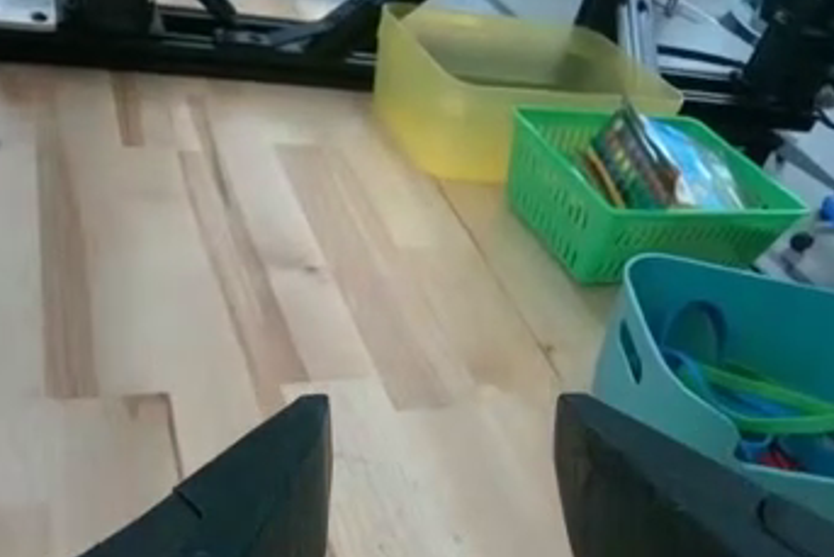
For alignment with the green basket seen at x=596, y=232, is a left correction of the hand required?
No
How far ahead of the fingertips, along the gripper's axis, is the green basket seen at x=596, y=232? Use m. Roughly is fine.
0.29 meters
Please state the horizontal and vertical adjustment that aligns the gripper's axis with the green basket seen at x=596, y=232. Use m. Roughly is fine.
Right: 0.10 meters, then down: 0.06 meters
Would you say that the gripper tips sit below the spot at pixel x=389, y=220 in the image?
Yes
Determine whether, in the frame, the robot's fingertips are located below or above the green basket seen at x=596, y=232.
Below
